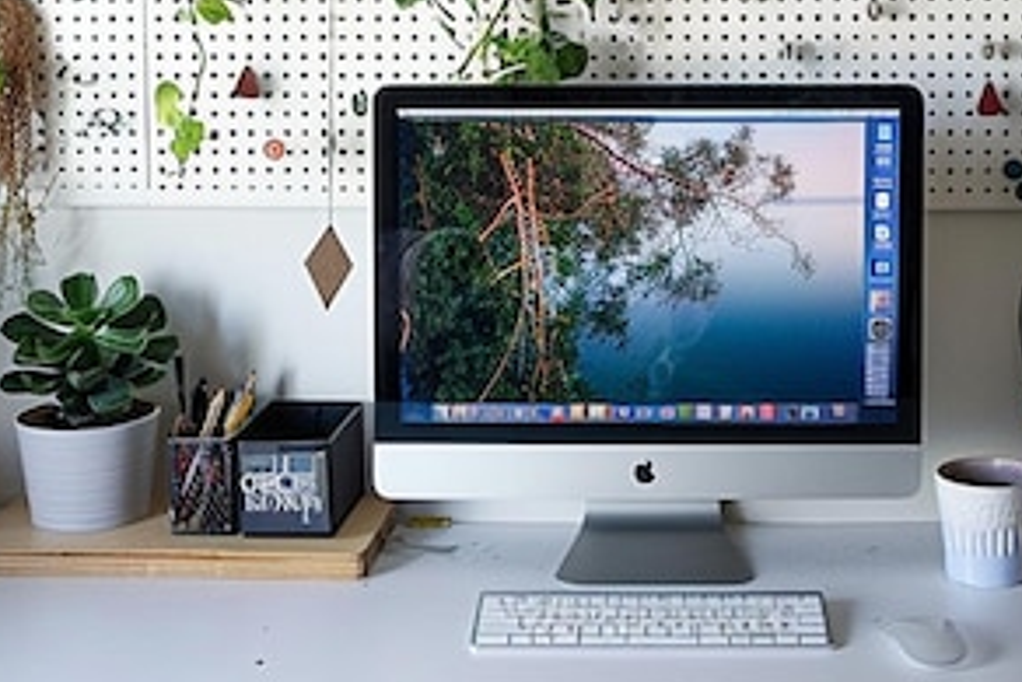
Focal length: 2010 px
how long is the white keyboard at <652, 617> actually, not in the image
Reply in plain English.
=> around 0.30 meters
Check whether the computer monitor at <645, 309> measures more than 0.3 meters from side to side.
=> yes
